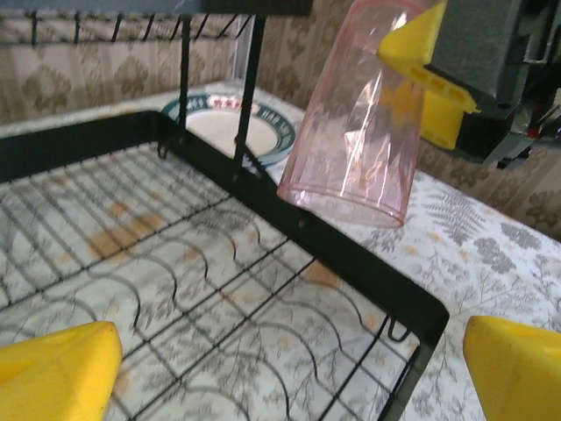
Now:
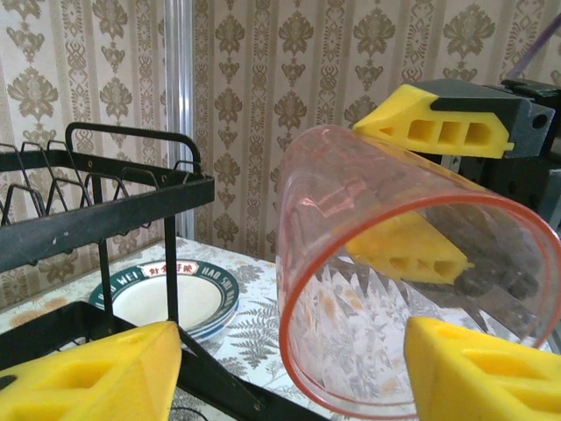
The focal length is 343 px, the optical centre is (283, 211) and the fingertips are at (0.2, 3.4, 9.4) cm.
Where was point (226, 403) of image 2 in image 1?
[275, 218]
